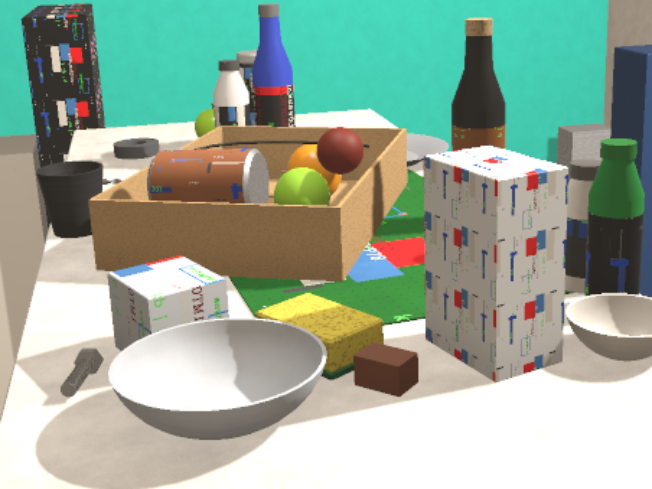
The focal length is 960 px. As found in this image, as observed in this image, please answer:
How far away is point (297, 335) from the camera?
722 mm

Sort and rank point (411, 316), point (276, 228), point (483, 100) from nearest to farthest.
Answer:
point (411, 316)
point (276, 228)
point (483, 100)

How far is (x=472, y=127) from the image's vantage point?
103.9 cm

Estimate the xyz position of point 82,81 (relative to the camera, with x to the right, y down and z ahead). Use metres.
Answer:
(-0.559, -0.376, 2.220)

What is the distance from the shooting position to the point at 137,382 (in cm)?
69.5

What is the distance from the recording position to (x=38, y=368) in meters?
0.780

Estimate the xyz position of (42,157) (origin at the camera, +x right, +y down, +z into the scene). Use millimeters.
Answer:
(-659, -202, 2255)

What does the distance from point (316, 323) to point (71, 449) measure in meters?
0.203

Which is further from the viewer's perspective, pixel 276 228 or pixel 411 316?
pixel 276 228

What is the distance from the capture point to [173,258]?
817 millimetres

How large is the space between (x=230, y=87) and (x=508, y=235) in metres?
0.772

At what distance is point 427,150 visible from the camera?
1418 mm

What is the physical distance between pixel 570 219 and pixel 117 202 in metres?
0.443

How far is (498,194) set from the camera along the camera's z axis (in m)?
0.670

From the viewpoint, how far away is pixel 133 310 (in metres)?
0.760

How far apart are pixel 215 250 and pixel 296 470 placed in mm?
378

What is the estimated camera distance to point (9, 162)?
91.76 inches

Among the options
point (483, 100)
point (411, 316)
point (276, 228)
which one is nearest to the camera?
point (411, 316)

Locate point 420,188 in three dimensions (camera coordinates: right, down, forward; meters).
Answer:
(0.125, -0.074, 1.252)

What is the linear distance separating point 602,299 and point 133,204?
18.24 inches

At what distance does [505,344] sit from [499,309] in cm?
3.0

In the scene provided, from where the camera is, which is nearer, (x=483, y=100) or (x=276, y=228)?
(x=276, y=228)
